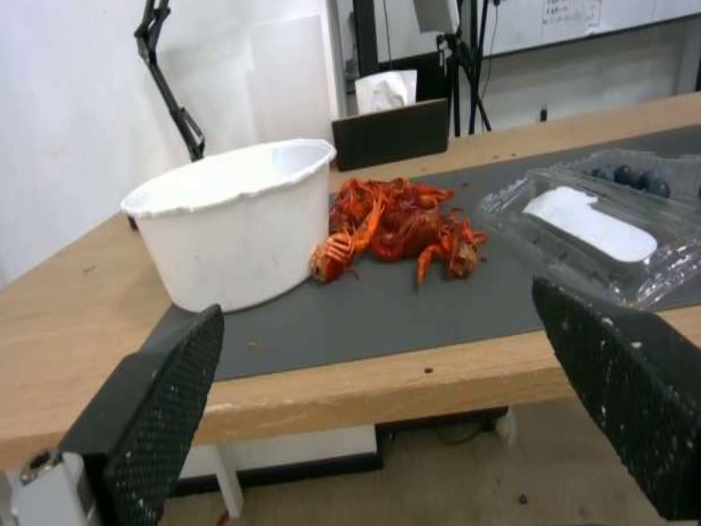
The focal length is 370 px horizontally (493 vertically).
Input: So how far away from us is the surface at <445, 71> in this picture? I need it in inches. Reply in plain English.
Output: Roughly 87.4 in.
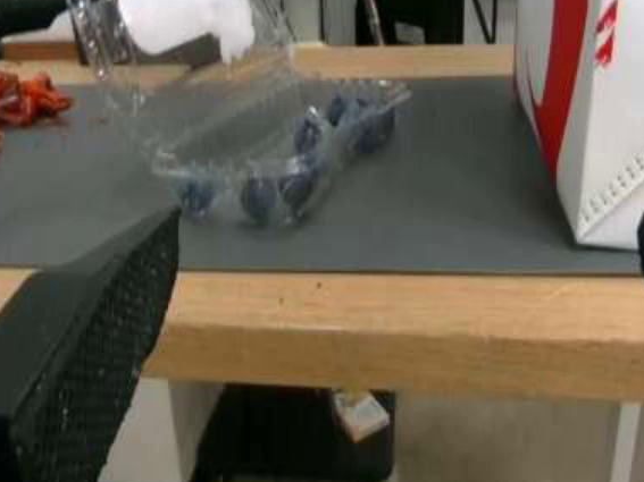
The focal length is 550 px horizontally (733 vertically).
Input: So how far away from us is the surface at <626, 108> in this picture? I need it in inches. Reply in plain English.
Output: Roughly 9.1 in.
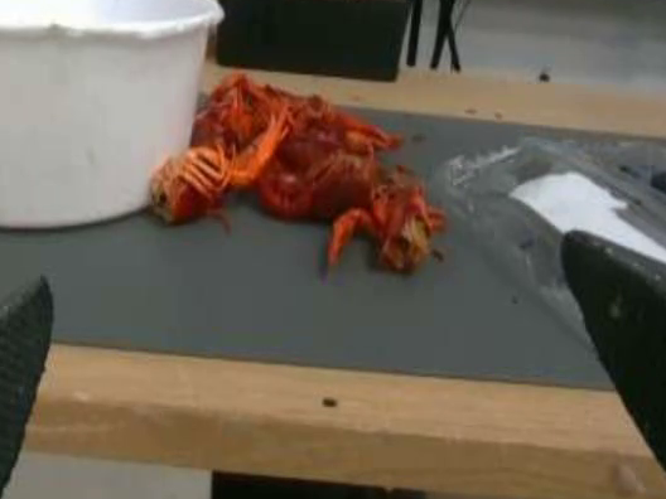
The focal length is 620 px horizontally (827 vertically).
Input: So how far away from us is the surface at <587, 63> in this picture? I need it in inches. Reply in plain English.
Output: Roughly 117.2 in.
